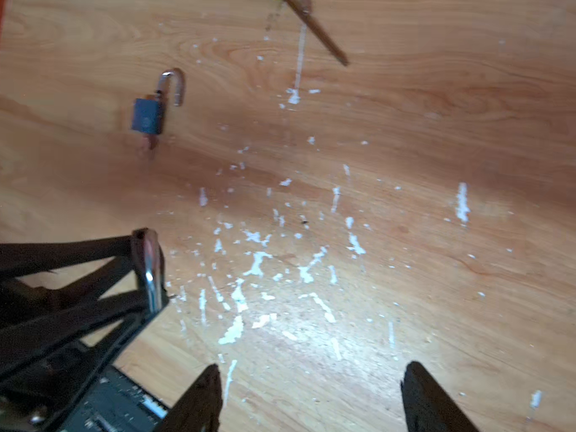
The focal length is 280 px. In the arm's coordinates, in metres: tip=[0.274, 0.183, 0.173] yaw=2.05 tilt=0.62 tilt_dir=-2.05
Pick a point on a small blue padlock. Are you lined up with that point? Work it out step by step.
Small blue padlock: at (147, 115)
Going straight down, the gripper lands at: (382, 285)
Gap right in the image: about -0.262 m
Gap up in the image: about 0.166 m
Image right, in the arm's axes = (cos(yaw), sin(yaw)) = (cos(2.05), sin(2.05)) = (-0.461, 0.887)
Image up, in the arm's axes = (-sin(yaw), cos(yaw)) = (-0.887, -0.461)
Move = gap right * image right + gap up * image up = -0.262 * (-0.461, 0.887) + 0.166 * (-0.887, -0.461) = (-0.026, -0.309) m
Goal = tip + move = (0.274, 0.183) + (-0.026, -0.309) = (0.248, -0.126) m
Distance to move = sqrt((-0.026)^2 + (-0.309)^2) = 0.310 m
Lined up (within 0.02 m)? 0.310 >= 0.02, so no
